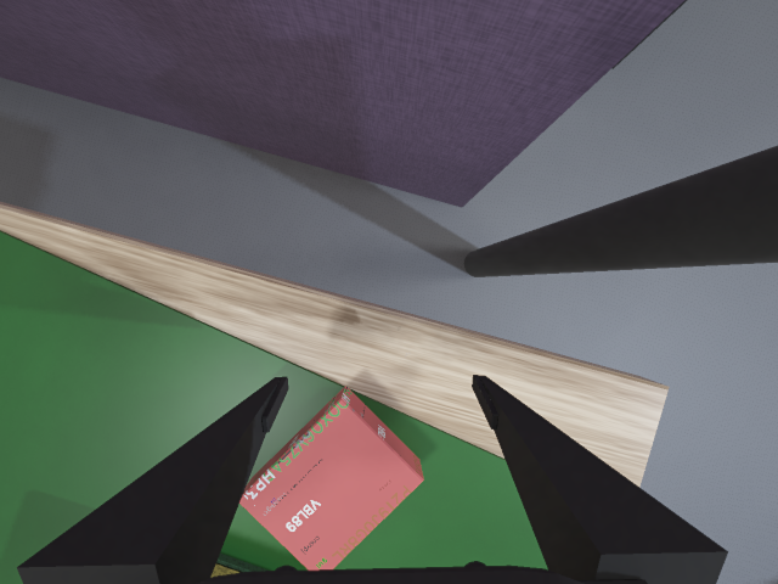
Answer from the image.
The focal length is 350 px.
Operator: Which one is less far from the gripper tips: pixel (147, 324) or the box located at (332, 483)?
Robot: box located at (332, 483)
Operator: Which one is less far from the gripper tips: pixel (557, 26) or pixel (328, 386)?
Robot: pixel (328, 386)
